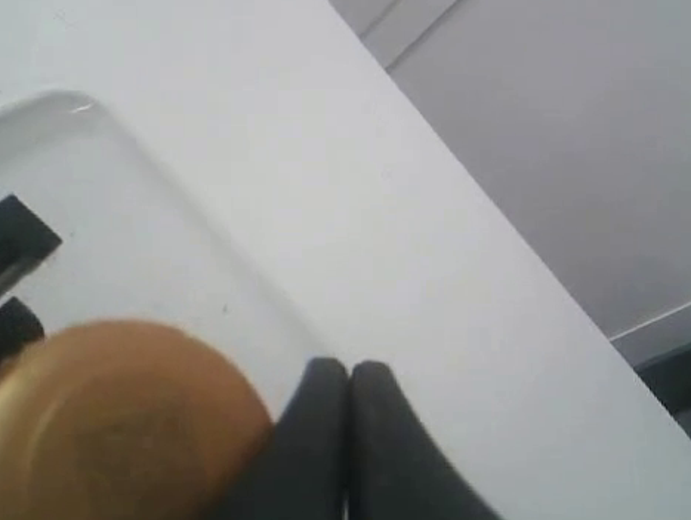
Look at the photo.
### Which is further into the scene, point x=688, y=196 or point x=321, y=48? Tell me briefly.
The more distant is point x=688, y=196.

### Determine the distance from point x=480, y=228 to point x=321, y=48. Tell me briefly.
approx 201 mm

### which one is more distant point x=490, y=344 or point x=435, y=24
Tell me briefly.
Point x=435, y=24 is deeper.

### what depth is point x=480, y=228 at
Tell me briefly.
Roughly 615 mm.

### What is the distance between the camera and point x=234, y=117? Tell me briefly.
Depth: 491 mm.

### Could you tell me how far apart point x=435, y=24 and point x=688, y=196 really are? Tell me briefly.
Around 434 mm, point to point.

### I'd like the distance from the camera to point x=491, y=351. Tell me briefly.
It's roughly 544 mm from the lens.

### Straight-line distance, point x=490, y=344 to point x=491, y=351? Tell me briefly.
I get 6 mm.

